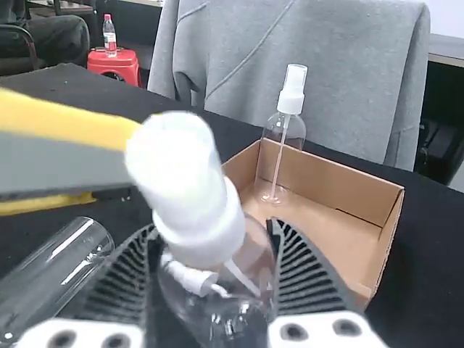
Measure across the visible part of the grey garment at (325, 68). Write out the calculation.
True span ~ 48.9 cm
Endpoints: (156, 38), (424, 87)
Span in the image = sqrt((424 - 156)**2 + (87 - 38)**2) = 272 px
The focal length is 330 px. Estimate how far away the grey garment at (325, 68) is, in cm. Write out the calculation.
Depth = focal length * true span / span in the image = 330 * 48.9 / 272 = 59.3 cm
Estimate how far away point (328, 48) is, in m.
0.551
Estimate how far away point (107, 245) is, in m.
0.253
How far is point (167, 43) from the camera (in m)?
0.624
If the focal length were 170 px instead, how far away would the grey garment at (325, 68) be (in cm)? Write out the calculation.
Depth = focal length * true span / span in the image = 170 * 48.9 / 272 = 30.6 cm
